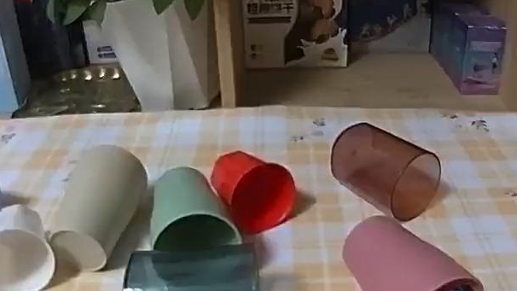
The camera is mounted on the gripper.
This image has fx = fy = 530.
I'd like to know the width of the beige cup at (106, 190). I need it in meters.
Approximately 0.065 meters.
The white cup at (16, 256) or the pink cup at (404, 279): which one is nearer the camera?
The pink cup.
